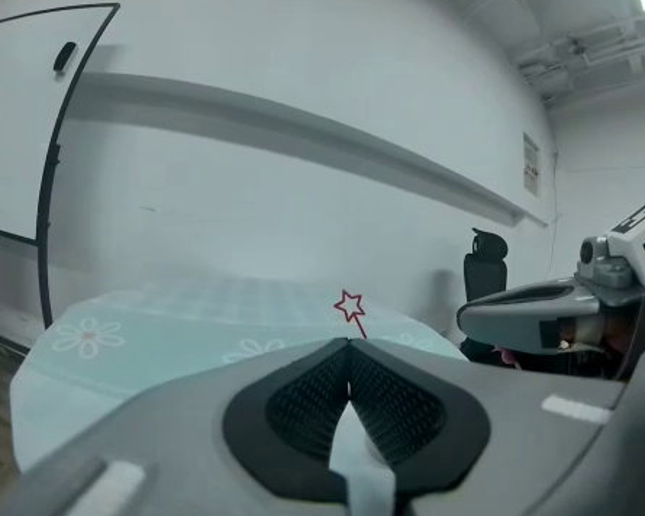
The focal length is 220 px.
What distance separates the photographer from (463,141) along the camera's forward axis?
106.2 cm

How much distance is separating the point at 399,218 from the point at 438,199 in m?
0.35

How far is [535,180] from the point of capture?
1474 millimetres

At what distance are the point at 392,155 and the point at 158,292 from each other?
1188 mm

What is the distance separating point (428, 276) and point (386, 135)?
35.16 inches

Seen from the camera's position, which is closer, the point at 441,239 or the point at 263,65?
the point at 263,65

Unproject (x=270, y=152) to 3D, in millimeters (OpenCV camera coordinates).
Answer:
(-241, -463, 902)

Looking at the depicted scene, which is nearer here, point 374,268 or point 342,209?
point 342,209

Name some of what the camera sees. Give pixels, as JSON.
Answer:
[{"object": "star", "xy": [348, 305]}]

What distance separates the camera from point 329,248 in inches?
41.82

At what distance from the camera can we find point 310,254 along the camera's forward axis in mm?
1037

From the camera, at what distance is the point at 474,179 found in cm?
113.2

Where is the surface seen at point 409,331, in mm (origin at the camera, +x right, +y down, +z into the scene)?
(267, 235, 643)

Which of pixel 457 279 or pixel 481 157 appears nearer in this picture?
pixel 481 157

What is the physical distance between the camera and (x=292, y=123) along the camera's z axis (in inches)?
35.42

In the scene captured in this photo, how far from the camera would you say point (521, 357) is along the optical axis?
5.23 inches

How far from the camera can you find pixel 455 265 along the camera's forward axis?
4.525 feet

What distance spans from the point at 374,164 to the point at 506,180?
3.786 ft
